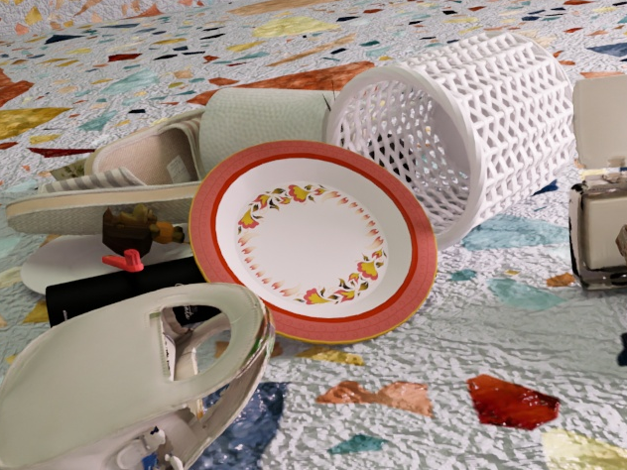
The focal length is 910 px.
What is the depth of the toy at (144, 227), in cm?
94.8
